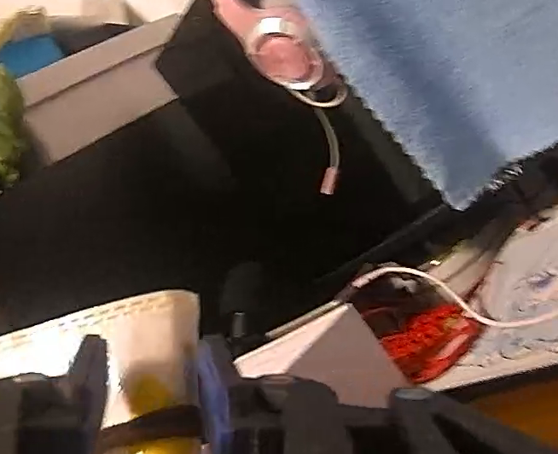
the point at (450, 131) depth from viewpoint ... 51.7 cm
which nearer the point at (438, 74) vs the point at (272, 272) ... the point at (438, 74)
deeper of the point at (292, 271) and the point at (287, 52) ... the point at (292, 271)
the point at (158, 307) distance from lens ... 17.1 cm
